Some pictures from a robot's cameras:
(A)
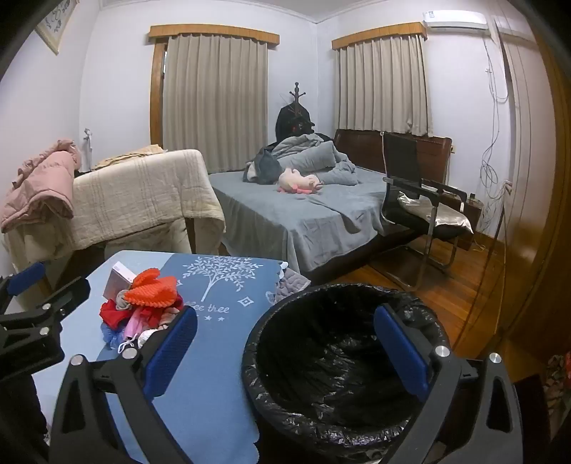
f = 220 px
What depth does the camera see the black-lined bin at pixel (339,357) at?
Maybe 0.44m.

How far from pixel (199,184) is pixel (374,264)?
Around 1.25m.

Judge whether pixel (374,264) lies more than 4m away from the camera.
no

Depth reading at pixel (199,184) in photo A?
It's 0.78m away.

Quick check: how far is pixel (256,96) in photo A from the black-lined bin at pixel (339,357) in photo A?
approx 3.19m

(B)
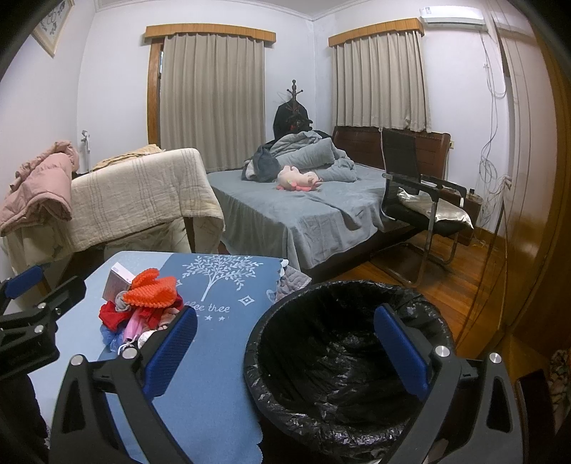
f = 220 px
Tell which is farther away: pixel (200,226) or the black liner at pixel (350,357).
pixel (200,226)

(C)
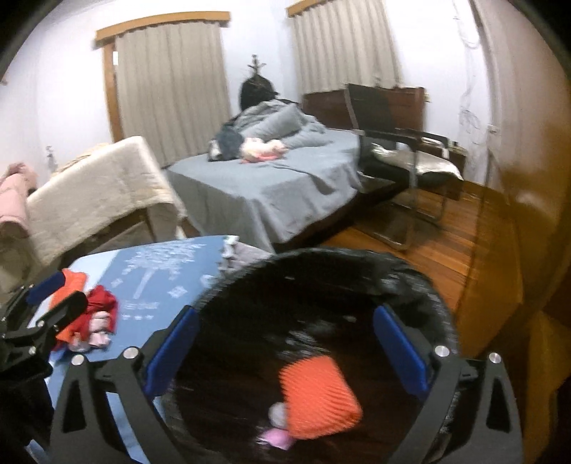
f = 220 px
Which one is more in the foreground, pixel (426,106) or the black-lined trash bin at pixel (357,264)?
The black-lined trash bin at pixel (357,264) is closer to the camera.

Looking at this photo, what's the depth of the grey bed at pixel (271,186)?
It's about 0.91m away.

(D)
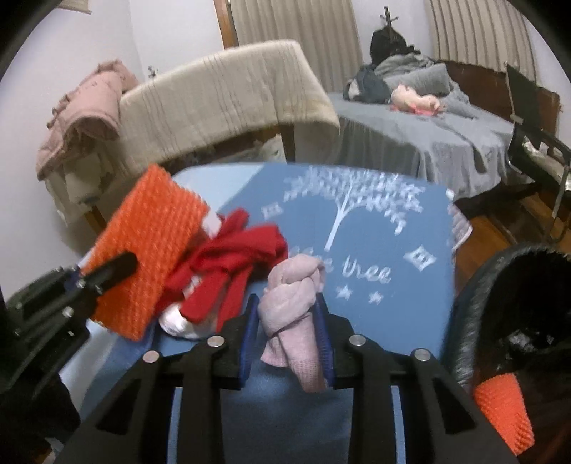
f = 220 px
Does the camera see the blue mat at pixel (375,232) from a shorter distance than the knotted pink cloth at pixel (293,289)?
no

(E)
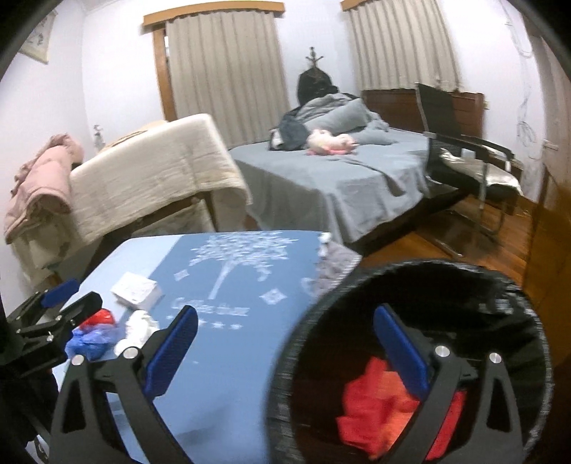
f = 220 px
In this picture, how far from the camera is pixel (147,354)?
Close to 0.06m.

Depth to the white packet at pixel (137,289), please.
It's about 0.30m away.

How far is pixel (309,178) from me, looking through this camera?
Roughly 0.89m.

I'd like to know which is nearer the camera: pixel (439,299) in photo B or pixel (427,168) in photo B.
The nearer one is pixel (439,299) in photo B.

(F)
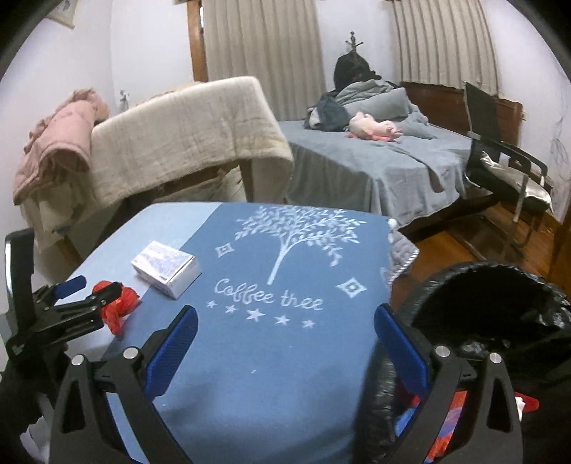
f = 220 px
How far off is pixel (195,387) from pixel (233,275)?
Approximately 0.15m.

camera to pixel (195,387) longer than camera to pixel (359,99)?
no

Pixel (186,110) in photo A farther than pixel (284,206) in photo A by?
1.02m behind.

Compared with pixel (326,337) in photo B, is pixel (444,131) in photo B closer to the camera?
no

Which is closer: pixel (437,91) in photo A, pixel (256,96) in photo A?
Pixel (437,91) in photo A, I think.

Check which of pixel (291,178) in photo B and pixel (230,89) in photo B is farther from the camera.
Pixel (230,89) in photo B is further.

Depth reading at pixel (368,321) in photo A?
Looks like 0.43m.

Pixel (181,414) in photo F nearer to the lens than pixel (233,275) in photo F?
yes

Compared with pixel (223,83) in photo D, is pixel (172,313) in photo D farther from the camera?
no

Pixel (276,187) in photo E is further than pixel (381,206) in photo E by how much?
Roughly 0.20m.

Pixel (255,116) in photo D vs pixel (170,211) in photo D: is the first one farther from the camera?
yes

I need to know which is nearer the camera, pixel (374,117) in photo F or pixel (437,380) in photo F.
That's pixel (437,380) in photo F.

